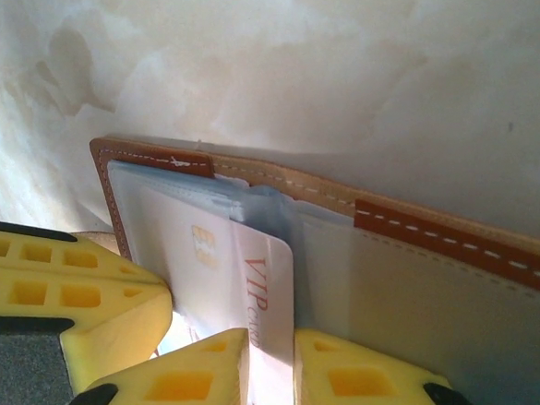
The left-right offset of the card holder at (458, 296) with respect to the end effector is 3.4 cm right.
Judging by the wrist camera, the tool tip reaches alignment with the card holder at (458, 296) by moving up.
